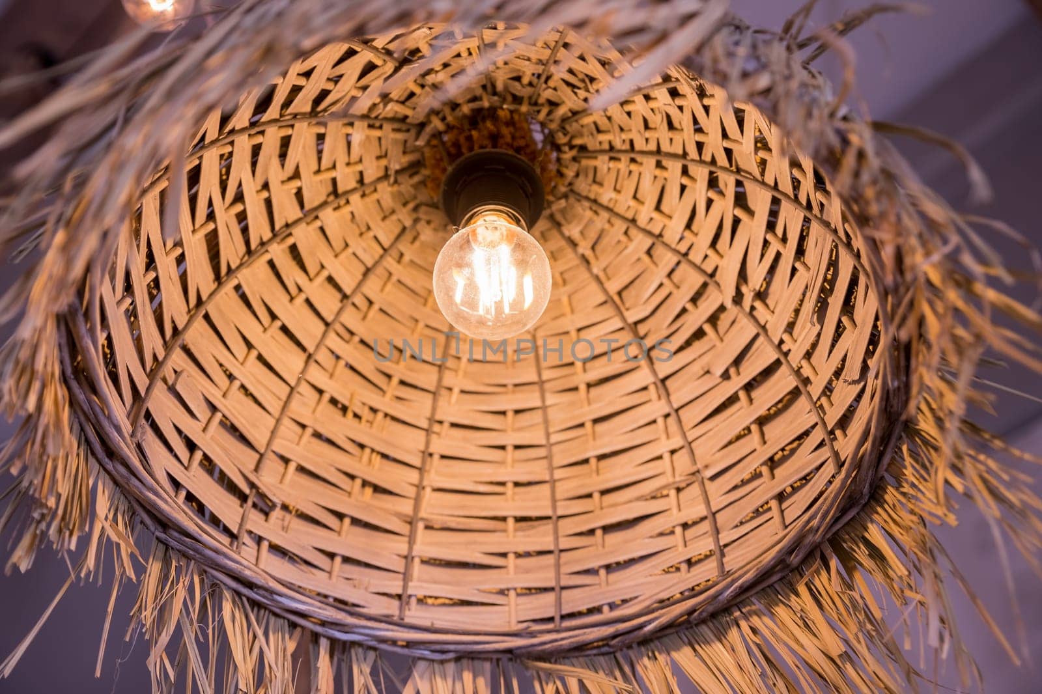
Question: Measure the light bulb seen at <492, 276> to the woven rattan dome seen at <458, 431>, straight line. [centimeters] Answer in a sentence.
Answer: The actual distance between the light bulb seen at <492, 276> and the woven rattan dome seen at <458, 431> is close to 8.5 cm.

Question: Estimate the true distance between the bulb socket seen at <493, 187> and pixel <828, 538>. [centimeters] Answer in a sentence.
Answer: The bulb socket seen at <493, 187> and pixel <828, 538> are 22.4 cm apart.

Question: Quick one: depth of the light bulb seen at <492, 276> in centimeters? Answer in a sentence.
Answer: The light bulb seen at <492, 276> lies at roughly 58.2 cm from the camera.

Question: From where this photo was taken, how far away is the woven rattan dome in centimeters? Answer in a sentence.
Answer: The distance from the camera to the woven rattan dome is 61.8 cm.

